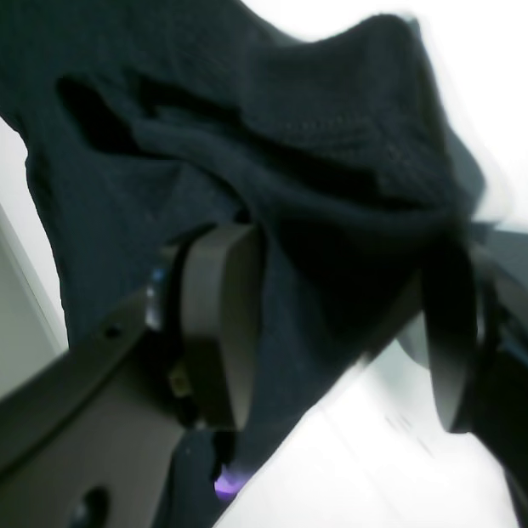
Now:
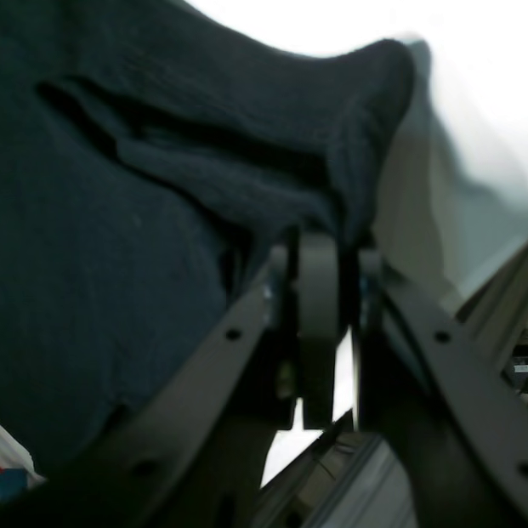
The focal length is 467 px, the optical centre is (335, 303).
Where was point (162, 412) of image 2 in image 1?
on the gripper
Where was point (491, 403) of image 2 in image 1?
on the gripper
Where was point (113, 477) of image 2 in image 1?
on the gripper
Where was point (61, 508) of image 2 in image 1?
on the gripper
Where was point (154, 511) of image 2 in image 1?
on the gripper
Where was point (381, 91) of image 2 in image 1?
moved
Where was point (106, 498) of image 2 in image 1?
on the gripper
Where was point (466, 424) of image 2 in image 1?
on the gripper
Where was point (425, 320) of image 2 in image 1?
on the gripper
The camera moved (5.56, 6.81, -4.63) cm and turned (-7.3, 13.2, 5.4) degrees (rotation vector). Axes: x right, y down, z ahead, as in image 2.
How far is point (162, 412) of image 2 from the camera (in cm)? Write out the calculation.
Same point in image 1: it moves with the camera, so can't triangulate
Estimated depth ≈ 6.6 cm
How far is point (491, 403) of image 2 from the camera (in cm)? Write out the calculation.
Same point in image 1: it moves with the camera, so can't triangulate
Estimated depth ≈ 6.8 cm
